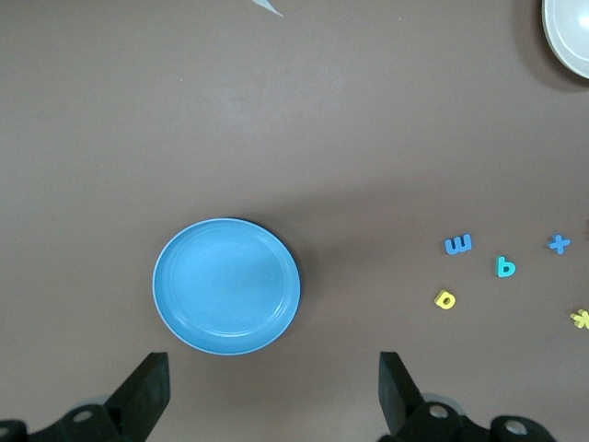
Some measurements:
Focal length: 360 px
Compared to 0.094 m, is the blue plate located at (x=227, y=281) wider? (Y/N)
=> Y
